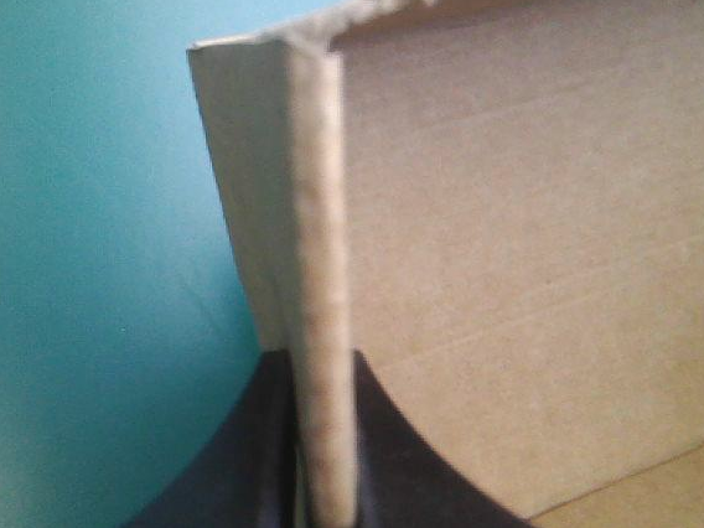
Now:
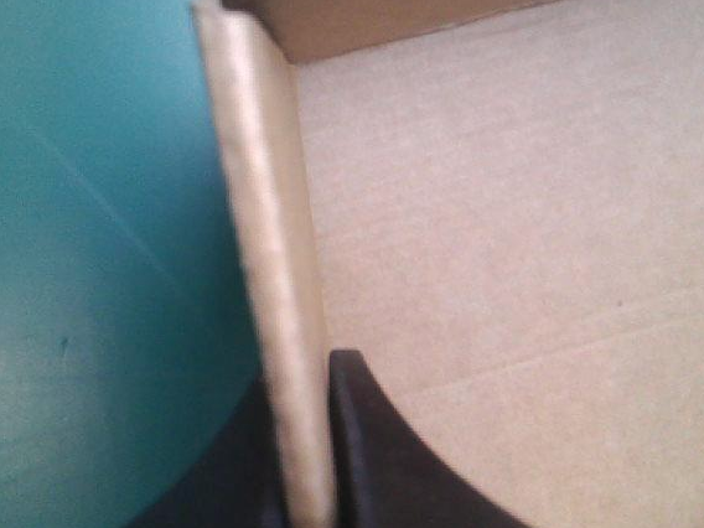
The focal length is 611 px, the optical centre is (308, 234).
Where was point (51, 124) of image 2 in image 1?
[113, 180]
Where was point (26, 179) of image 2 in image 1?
[92, 214]
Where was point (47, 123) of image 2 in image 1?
[111, 179]
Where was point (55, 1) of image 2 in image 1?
[125, 108]
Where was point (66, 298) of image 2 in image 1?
[108, 297]
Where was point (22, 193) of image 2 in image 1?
[88, 224]
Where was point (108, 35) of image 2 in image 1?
[156, 128]
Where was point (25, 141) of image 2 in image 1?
[95, 190]
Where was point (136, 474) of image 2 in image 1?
[145, 434]
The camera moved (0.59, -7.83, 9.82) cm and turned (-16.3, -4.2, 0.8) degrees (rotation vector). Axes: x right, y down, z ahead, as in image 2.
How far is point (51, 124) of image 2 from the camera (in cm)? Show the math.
Match in image 1: (113, 180)
Lens distortion: small
Corrected for the turn = (113, 180) rotated by (16.3, 4.2, -0.8) degrees = (148, 1)
Parallax in y = 1 - 124 = -123 px
Pixels from centre = 1 - 234 = -233 px
Depth = (focal length · move down - pixels from centre · move ahead) / parallax = (611 · (-7.83) - (-233) · 9.82) / (-123) = (-4784.13 - (-2288.06)) / (-123) = -2496.07 / (-123) = 20.3 cm
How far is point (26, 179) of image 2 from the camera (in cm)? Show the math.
Match in image 1: (92, 214)
Lens distortion: small
Corrected for the turn = (92, 214) rotated by (16.3, 4.2, -0.8) degrees = (130, 39)
Parallax in y = 39 - 179 = -140 px
Pixels from centre = 39 - 234 = -195 px
Depth = (focal length · move down - pixels from centre · move ahead) / parallax = (611 · (-7.83) - (-195) · 9.82) / (-140) = (-4784.13 - (-1914.9)) / (-140) = -2869.23 / (-140) = 20.5 cm
